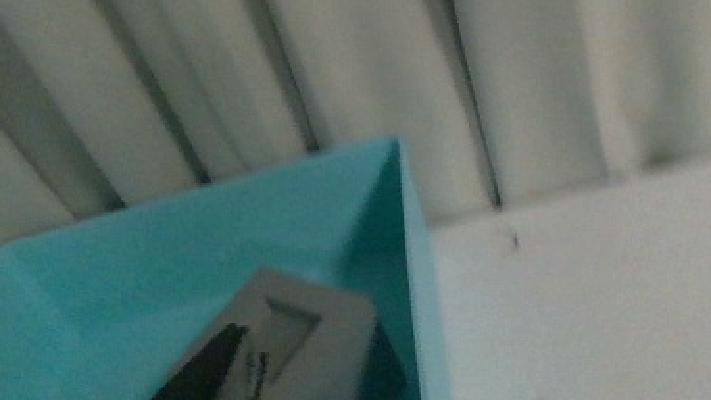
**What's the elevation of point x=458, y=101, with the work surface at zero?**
11 centimetres.

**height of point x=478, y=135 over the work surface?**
7 centimetres.

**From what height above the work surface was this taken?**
39 centimetres.

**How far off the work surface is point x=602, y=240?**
0 centimetres.

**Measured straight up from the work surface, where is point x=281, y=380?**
8 centimetres.

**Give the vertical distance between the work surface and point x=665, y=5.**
14 centimetres.

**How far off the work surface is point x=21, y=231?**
9 centimetres.

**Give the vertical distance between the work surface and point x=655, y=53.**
11 centimetres.

